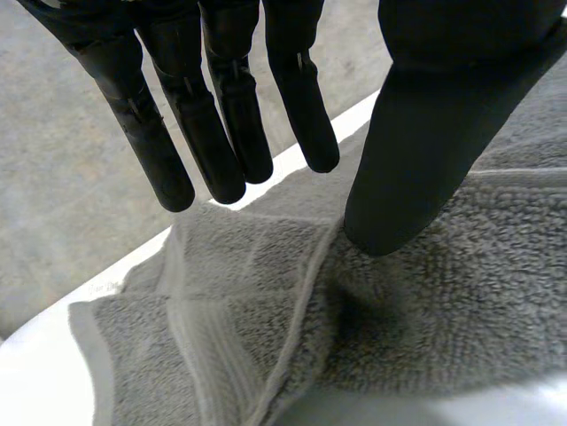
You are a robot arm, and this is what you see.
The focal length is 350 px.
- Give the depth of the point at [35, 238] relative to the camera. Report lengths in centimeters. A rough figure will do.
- 55 cm
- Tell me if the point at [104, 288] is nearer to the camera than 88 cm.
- yes
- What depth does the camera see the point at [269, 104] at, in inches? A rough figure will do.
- 26 in
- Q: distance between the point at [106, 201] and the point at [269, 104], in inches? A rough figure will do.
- 13 in
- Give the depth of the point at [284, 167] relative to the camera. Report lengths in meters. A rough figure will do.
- 0.58 m
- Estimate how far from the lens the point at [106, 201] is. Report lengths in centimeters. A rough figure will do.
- 58 cm
